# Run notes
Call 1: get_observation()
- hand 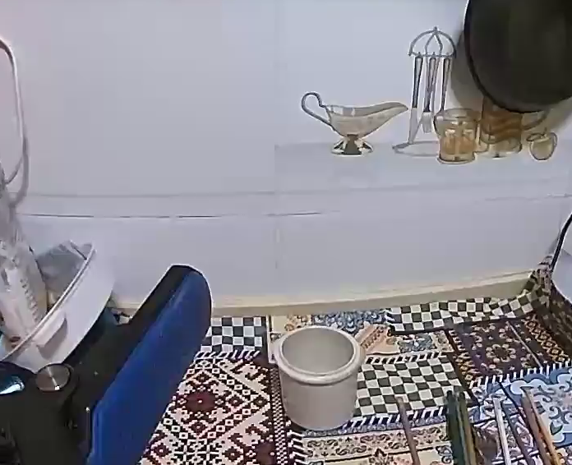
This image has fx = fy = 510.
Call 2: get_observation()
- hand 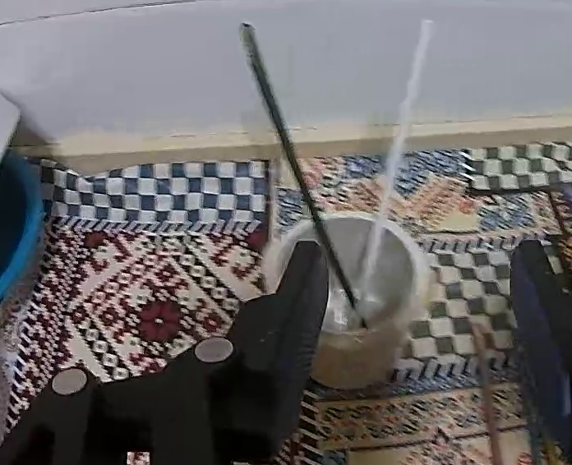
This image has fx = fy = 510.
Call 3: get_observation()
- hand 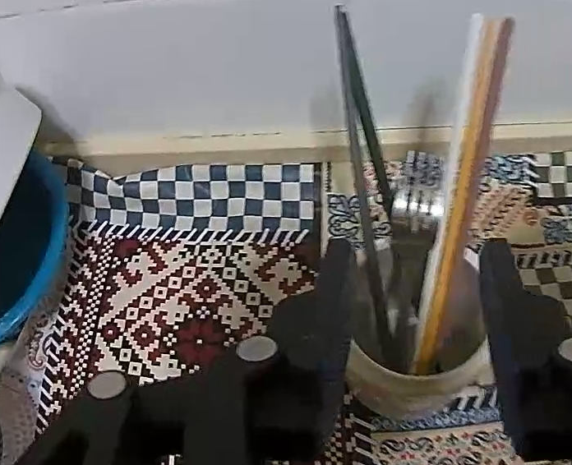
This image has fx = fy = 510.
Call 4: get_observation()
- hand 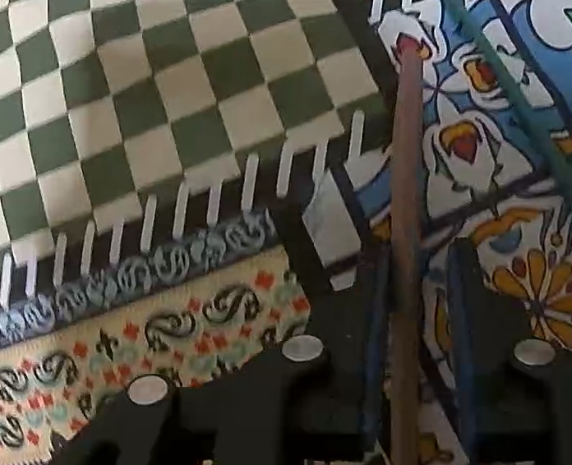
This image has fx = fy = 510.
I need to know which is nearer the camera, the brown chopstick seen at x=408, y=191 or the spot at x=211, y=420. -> spot at x=211, y=420
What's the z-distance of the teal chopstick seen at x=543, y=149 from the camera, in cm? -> 12.5
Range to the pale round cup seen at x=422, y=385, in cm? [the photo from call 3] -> 22.6
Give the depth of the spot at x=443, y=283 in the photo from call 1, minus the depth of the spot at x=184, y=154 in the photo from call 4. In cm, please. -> 58.7
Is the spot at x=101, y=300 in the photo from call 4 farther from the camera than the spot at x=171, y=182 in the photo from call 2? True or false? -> false
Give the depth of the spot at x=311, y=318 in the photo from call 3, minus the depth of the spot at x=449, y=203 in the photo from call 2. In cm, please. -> -31.4
